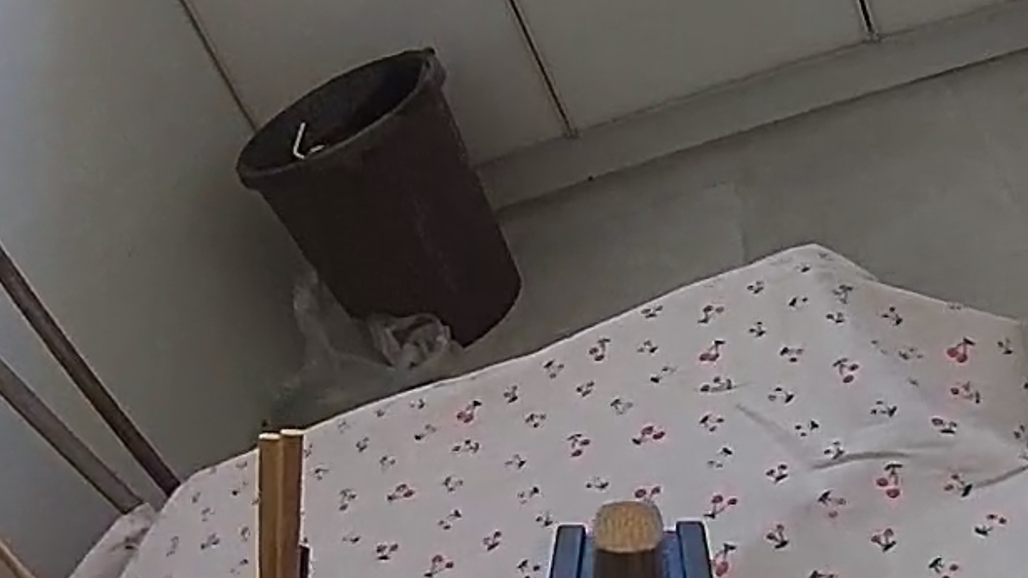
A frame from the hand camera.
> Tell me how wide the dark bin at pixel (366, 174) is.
The dark bin at pixel (366, 174): about 21.4 cm.
